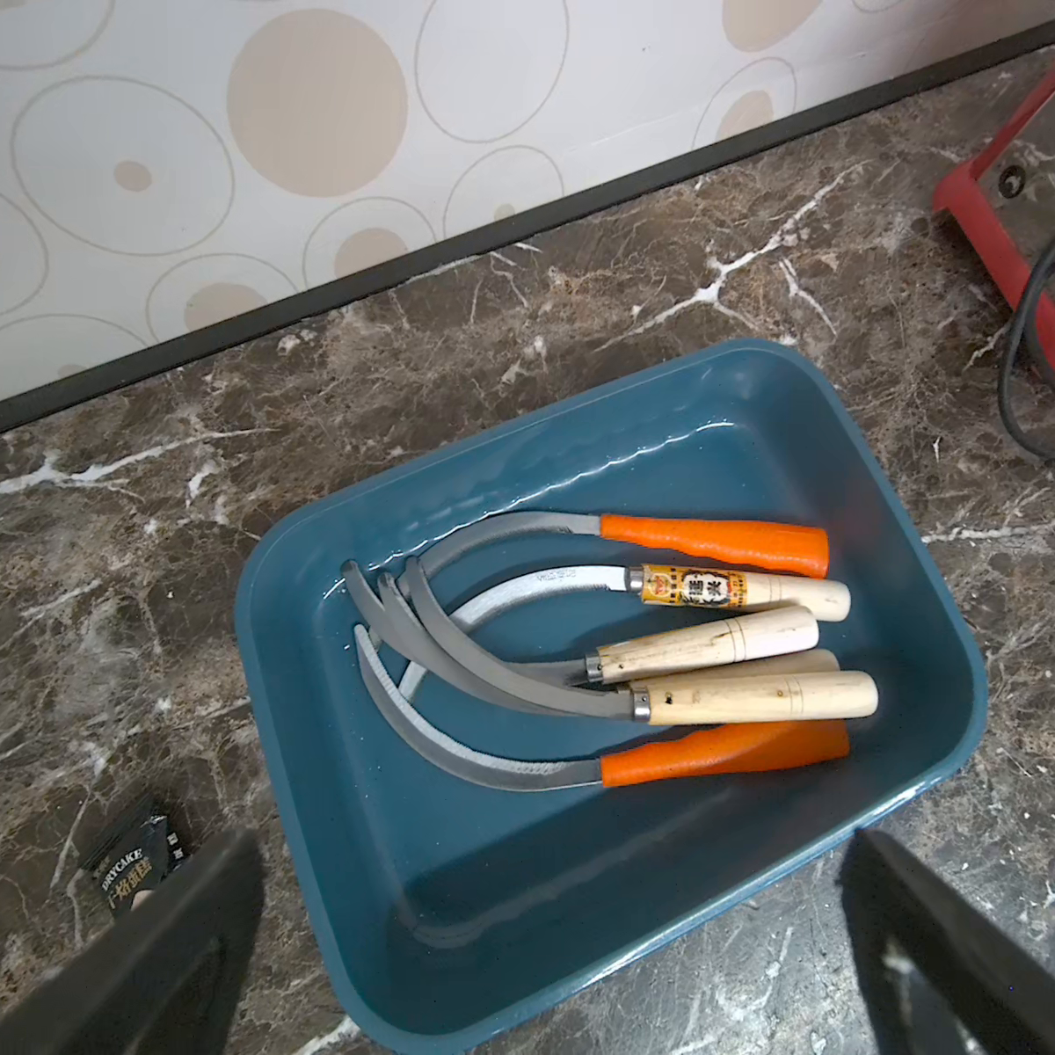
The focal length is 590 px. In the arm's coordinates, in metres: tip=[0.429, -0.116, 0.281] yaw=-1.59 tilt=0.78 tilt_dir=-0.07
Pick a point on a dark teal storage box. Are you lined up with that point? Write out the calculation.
Dark teal storage box: pixel (482, 898)
Where the gripper would land if it went straight down: (534, 766)
Offset right in the picture ~ -0.029 m
Offset up in the picture ~ -0.064 m
Picture right, in the arm's axes = (cos(yaw), sin(yaw)) = (cos(-1.59), sin(-1.59)) = (-0.019, -1.000)
Picture up, in the arm's axes = (-sin(yaw), cos(yaw)) = (1.000, -0.019)
Move = offset right * picture right + offset up * picture up = -0.029 * (-0.019, -1.000) + (-0.064) * (1.000, -0.019) = (-0.063, 0.030) m
Goal = tip + move = (0.429, -0.116) + (-0.063, 0.030) = (0.366, -0.086) m
Distance to move = sqrt((-0.063)**2 + 0.030**2) = 0.070 m
Lined up (within 0.02 m)? 0.070 >= 0.02, so no
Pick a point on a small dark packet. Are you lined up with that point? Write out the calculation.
Small dark packet: pixel (135, 854)
Where the gripper would land if it went straight down: (534, 766)
Offset right in the picture ~ -0.209 m
Offset up in the picture ~ -0.038 m
Picture right, in the arm's axes = (cos(yaw), sin(yaw)) = (cos(-1.59), sin(-1.59)) = (-0.019, -1.000)
Picture up, in the arm's axes = (-sin(yaw), cos(yaw)) = (1.000, -0.019)
Move = offset right * picture right + offset up * picture up = -0.209 * (-0.019, -1.000) + (-0.038) * (1.000, -0.019) = (-0.034, 0.210) m
Goal = tip + move = (0.429, -0.116) + (-0.034, 0.210) = (0.395, 0.094) m
Distance to move = sqrt((-0.034)**2 + 0.210**2) = 0.213 m
Lined up (within 0.02 m)? 0.213 >= 0.02, so no
